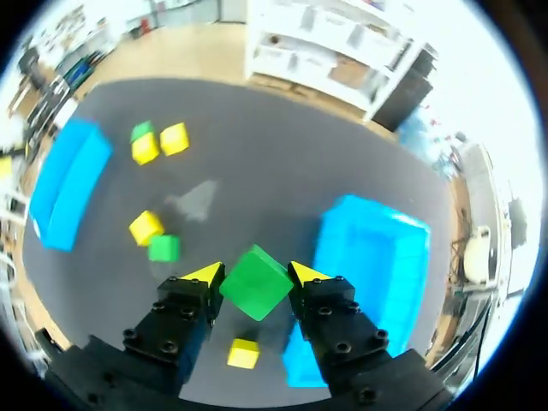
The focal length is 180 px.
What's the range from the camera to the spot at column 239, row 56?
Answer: roughly 146.9 centimeters
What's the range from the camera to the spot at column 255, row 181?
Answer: roughly 25.6 centimeters
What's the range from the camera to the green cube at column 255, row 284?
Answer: roughly 9.4 centimeters
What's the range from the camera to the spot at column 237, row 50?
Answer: roughly 151.4 centimeters
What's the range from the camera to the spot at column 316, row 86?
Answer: roughly 118.8 centimeters
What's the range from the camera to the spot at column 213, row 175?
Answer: roughly 25.4 centimeters
